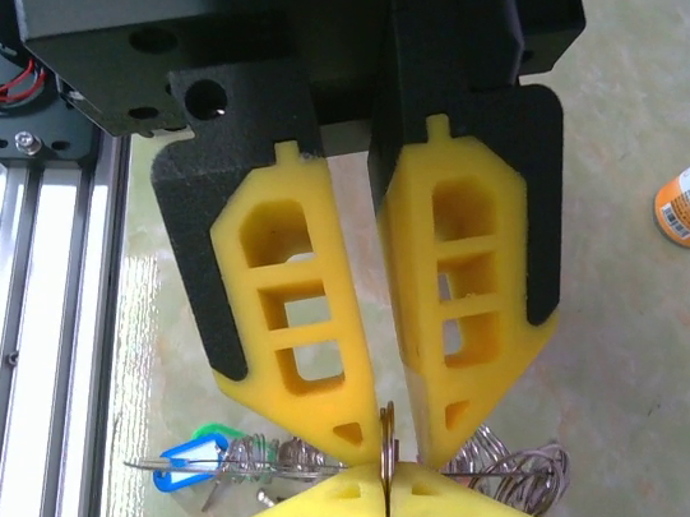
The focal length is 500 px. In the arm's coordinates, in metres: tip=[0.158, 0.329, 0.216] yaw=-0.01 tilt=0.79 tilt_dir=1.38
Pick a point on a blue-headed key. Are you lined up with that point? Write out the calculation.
Blue-headed key: at (189, 462)
Where the gripper would land if lowered straight down: (323, 479)
Offset right in the image: about -0.071 m
Offset up in the image: about 0.010 m
Image right, in the arm's axes = (cos(yaw), sin(yaw)) = (cos(-0.01), sin(-0.01)) = (1.000, -0.010)
Image up, in the arm's axes = (-sin(yaw), cos(yaw)) = (0.010, 1.000)
Move = offset right * image right + offset up * image up = -0.071 * (1.000, -0.010) + 0.010 * (0.010, 1.000) = (-0.071, 0.011) m
New position = tip + move = (0.158, 0.329) + (-0.071, 0.011) = (0.087, 0.340) m
Distance to move = sqrt((-0.071)^2 + 0.011^2) = 0.072 m
Lined up (within 0.02 m)? 0.072 >= 0.02, so no
